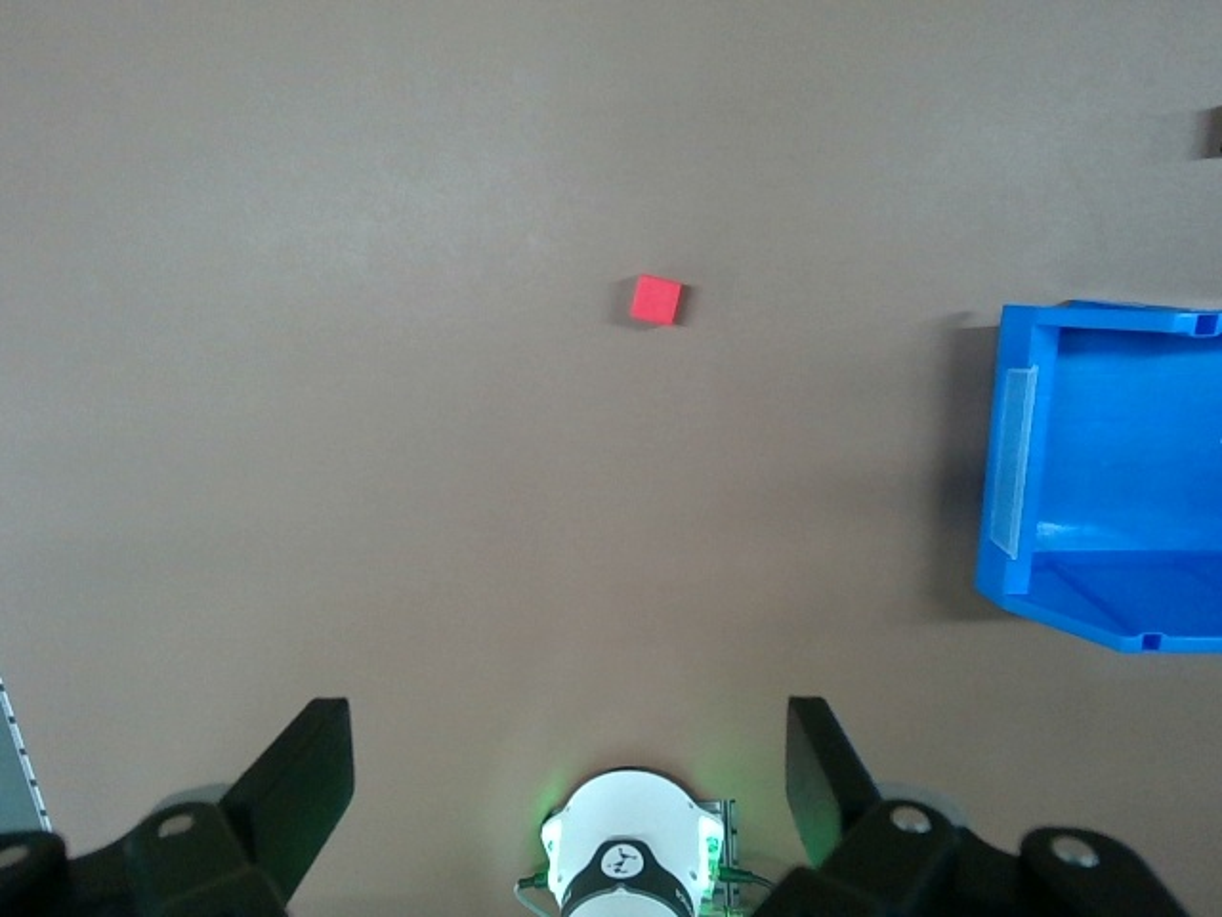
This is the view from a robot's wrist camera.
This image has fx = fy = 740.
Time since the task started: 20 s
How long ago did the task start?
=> The task started 20 seconds ago.
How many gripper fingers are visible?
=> There are two gripper fingers visible.
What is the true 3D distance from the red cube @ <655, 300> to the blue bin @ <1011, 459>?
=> 0.311 metres
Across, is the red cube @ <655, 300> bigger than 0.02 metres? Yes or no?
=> yes
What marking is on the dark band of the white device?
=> A white circle with a dark symbol
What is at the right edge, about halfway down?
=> It is a blue plastic bin.
